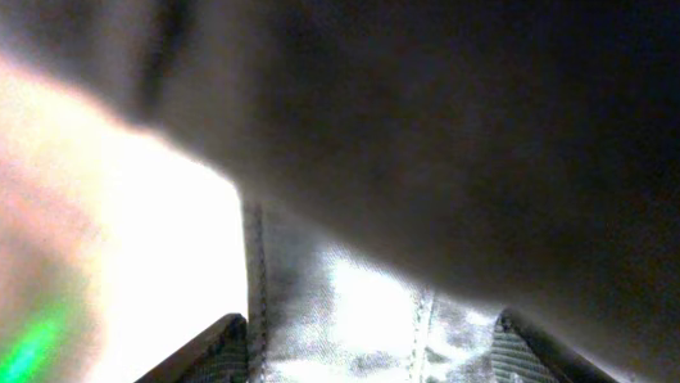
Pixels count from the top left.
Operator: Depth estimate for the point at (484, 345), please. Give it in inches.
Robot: 4
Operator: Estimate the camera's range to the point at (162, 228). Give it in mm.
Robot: 92
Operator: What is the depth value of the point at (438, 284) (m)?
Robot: 0.10
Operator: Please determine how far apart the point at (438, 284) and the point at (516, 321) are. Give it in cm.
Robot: 2
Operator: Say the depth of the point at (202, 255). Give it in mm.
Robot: 95
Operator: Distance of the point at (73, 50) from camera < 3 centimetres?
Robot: nope
